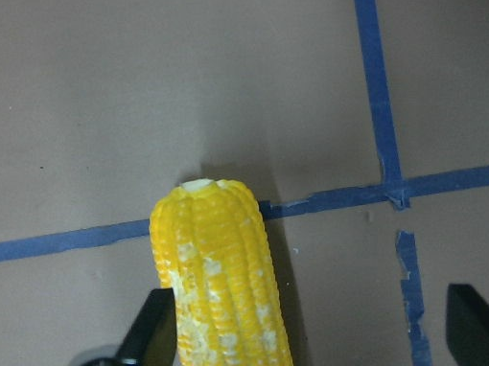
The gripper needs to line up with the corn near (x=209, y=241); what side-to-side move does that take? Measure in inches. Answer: Left: 1.5 in
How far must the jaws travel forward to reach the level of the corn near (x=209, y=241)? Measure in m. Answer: ~0.018 m
